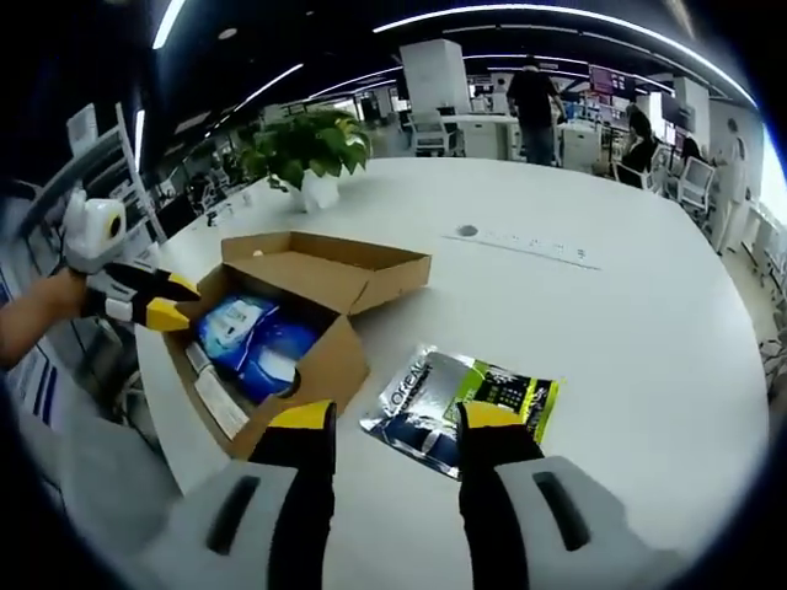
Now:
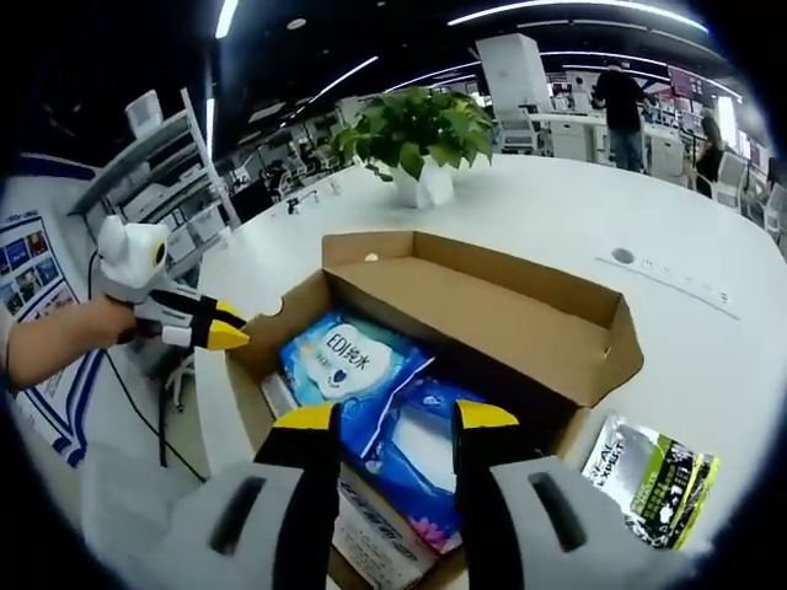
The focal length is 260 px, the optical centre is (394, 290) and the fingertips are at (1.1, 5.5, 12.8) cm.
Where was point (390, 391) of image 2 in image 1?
[254, 329]
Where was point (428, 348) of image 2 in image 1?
[276, 301]
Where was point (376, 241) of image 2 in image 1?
[261, 241]
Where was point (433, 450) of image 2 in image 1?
[275, 361]
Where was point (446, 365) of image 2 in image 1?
[292, 313]
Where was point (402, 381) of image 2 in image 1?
[259, 322]
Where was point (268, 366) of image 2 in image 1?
[190, 337]
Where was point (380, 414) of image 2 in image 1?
[246, 344]
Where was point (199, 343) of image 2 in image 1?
[140, 320]
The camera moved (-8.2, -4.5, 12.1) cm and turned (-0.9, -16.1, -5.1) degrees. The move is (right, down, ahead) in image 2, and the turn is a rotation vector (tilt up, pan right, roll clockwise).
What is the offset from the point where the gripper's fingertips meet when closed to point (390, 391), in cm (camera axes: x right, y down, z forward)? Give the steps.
Match in image 1: (254, 329)
Lens distortion: large, but it has little effect on this depth
Without the rotation = (254, 329) rotated by (0.9, 16.1, 5.1) degrees = (336, 313)
Parallax in y = 313 - 391 = -78 px
Pixels from centre = 313 - 290 = 23 px
Depth = (focal length * move down - pixels from centre * move ahead) / parallax = (260 * (-4.5) - 23 * 12.1) / (-78) = (-1170 - 278.3) / (-78) = -1448.3 / (-78) = 18.6 cm
Right of the camera: about -0.3 cm
Down from the camera: about 7.6 cm
From the fingertips = (right, down, depth) - fingertips = (-0.3, 7.6, 18.6) - (1.1, 5.5, 12.8) = (-1.4, 2.1, 5.8) cm
Between the fingers? no
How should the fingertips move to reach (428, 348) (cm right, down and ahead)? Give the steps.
Match in image 1: (276, 301)
Lens distortion: too large to triangulate
Estimated depth: about 19.6 cm
Right of the camera = (x - centre x) * depth / focal length = (428 - 394) * 19.6 / 260 = 2.6 cm
Down from the camera = (y - centre y) * depth / focal length = (348 - 290) * 19.6 / 260 = 4.4 cm
From the fingertips = (right, down, depth) - fingertips = (2.6, 4.4, 19.6) - (1.1, 5.5, 12.8) = (1.5, -1.1, 6.8) cm
Between the fingers? no
